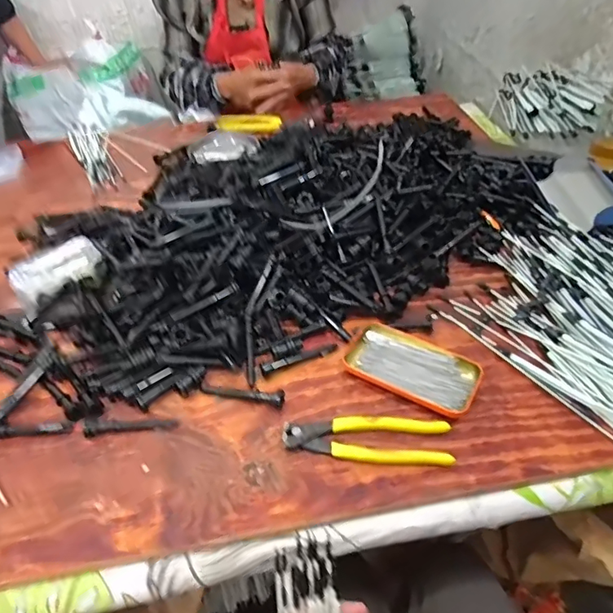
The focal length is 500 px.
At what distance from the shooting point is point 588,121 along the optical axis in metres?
0.99

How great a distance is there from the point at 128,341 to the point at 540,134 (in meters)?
0.88

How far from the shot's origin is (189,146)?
3.290 ft

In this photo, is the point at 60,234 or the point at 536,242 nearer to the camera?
the point at 536,242

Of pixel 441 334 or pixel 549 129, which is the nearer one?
pixel 441 334

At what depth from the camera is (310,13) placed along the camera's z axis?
4.454ft

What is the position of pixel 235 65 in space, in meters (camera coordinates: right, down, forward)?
(-0.189, -0.640, 1.325)

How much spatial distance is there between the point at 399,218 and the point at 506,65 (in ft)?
3.13

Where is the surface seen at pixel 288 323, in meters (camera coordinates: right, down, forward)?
(-0.023, 0.022, 0.645)

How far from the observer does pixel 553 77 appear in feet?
3.68

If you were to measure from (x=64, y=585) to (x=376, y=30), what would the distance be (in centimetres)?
211.4

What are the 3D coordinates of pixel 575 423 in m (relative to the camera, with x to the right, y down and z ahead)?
(0.280, 0.122, 0.519)

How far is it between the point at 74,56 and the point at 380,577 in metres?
1.64

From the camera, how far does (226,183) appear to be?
81.4 cm

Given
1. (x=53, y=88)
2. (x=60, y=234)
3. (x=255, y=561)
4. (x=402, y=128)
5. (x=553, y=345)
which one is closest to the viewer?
(x=255, y=561)

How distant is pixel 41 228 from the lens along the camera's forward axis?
0.82 meters

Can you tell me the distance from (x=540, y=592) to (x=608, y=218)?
2.031 feet

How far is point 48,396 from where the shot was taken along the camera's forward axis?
568mm

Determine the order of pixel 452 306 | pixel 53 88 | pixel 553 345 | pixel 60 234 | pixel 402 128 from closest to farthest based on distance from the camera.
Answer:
pixel 553 345, pixel 452 306, pixel 60 234, pixel 402 128, pixel 53 88

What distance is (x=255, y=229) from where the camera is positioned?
67.2cm

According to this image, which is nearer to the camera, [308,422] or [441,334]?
[308,422]

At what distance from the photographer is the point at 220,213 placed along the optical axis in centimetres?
70.8

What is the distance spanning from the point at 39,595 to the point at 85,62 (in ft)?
5.09
